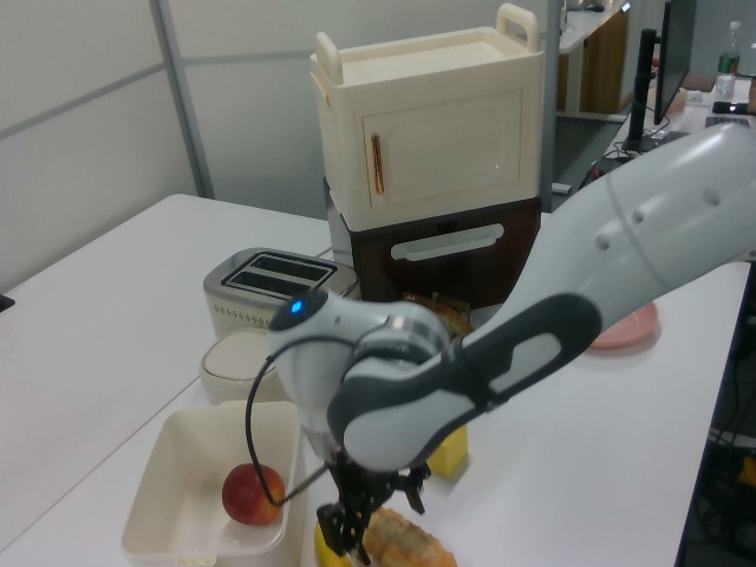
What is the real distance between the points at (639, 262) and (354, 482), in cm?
39.9
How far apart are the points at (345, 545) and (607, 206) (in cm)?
49.2
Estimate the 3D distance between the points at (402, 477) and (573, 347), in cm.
37.3
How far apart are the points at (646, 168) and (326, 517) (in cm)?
50.2
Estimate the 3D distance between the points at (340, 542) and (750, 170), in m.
0.569
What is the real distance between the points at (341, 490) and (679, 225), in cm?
46.8
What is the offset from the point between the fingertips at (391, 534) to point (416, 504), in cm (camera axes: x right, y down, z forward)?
3.1, -3.4, 0.6
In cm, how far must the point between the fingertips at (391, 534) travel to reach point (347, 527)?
6.9
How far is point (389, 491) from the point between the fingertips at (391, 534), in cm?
7.3
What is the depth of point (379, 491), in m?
0.836
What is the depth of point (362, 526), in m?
0.823
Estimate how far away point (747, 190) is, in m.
0.519
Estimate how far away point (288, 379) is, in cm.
71.5
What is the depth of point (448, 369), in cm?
58.7
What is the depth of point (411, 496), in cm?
88.7
